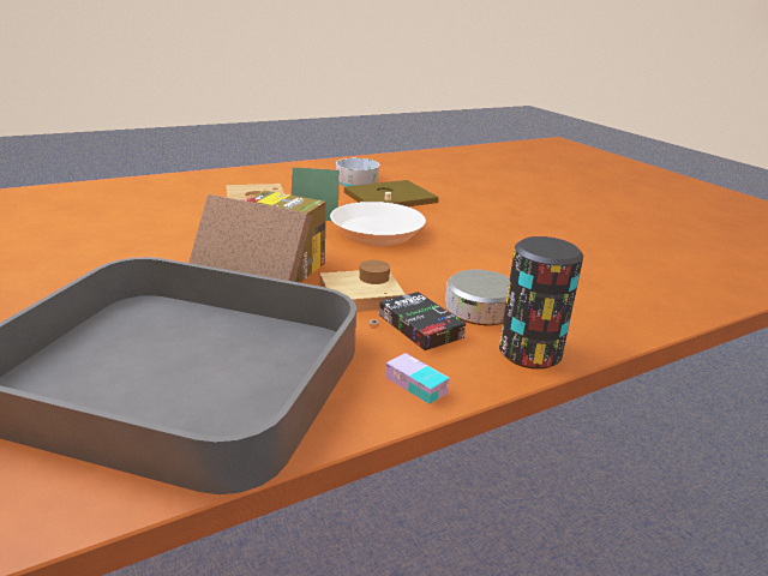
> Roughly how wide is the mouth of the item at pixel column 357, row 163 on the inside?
~8 centimeters.
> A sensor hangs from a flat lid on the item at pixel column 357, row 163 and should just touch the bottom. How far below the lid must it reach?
~3 centimeters.
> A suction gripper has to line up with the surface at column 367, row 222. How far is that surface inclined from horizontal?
~1 degree.
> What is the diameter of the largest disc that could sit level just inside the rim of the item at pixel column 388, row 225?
~14 centimeters.
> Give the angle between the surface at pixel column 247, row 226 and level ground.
~58 degrees.
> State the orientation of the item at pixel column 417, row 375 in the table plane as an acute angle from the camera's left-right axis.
~45 degrees.
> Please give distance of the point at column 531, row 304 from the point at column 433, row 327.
~11 centimeters.
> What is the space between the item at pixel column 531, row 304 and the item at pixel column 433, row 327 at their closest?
~4 centimeters.
